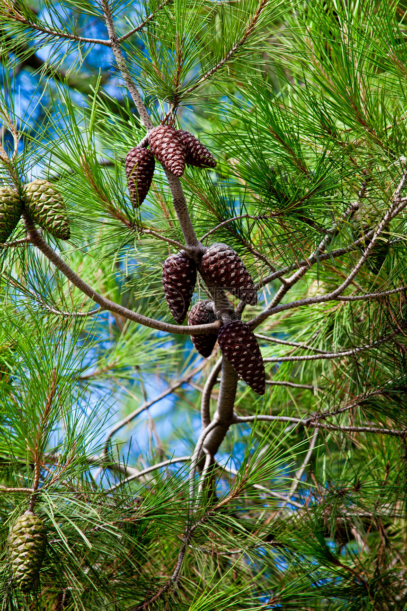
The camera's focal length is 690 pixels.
Question: Depth estimate for the brown pine cone at column 243, row 354, please.
a: 1.634 m
b: 0.802 m
c: 0.394 m
d: 0.193 m
Answer: b

Question: camera to the pine branch at column 102, row 300 distance pls
a: 0.745 m
b: 1.337 m
c: 4.300 m
d: 2.397 m
Answer: a

Question: Given the point at column 30, row 522 and the point at column 164, row 209, return the one closer to the camera.
a: the point at column 164, row 209
b: the point at column 30, row 522
Answer: b

